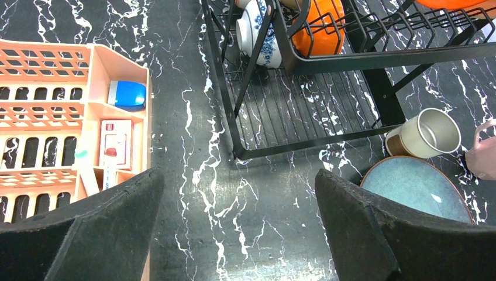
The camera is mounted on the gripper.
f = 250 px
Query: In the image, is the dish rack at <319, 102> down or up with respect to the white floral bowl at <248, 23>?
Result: down
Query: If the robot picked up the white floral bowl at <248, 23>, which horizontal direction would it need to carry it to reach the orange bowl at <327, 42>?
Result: right
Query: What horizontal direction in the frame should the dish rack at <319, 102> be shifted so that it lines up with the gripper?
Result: left
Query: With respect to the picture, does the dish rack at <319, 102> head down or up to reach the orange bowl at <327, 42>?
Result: up
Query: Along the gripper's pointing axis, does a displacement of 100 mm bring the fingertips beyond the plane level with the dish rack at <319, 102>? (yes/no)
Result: no
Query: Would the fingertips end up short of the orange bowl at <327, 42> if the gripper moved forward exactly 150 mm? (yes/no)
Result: yes
